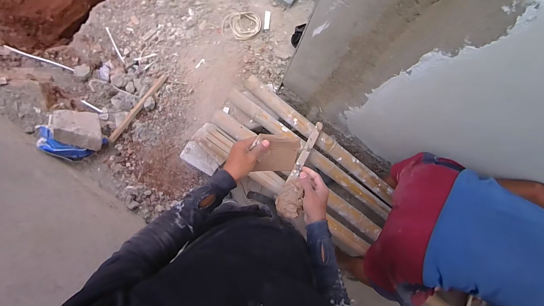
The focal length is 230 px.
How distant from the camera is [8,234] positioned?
0.615 meters

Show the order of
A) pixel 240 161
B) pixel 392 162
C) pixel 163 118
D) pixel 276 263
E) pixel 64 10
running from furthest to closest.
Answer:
pixel 64 10, pixel 163 118, pixel 392 162, pixel 240 161, pixel 276 263

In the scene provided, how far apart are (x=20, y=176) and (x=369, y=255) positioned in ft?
4.757

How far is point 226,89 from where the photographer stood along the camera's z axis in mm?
1543

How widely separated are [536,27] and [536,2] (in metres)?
0.493

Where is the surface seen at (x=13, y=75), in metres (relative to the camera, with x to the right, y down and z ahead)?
(-1.550, -0.463, 1.395)

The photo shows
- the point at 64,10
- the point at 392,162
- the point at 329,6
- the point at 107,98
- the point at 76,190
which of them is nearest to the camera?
the point at 329,6

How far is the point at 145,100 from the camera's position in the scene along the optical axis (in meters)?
1.488

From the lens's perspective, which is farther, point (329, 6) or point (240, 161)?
point (329, 6)

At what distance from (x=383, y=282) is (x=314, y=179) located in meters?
0.624

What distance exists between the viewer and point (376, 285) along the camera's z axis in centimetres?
101.4

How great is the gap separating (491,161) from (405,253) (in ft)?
2.410

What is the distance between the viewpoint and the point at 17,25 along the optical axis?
6.071ft

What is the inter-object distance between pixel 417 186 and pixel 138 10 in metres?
2.171

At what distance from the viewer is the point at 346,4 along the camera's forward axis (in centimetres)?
65.9

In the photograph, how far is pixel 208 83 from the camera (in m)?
1.563

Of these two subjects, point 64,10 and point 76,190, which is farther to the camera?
point 64,10

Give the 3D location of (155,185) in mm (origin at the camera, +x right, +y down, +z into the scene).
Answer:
(-676, 186, 1346)

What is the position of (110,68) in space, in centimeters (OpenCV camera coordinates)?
(-116.5, -61.2, 168.2)

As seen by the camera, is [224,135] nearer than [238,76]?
Yes

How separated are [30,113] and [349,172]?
1792mm

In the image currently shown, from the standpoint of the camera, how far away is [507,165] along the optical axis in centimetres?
96.9

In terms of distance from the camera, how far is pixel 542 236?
0.628m
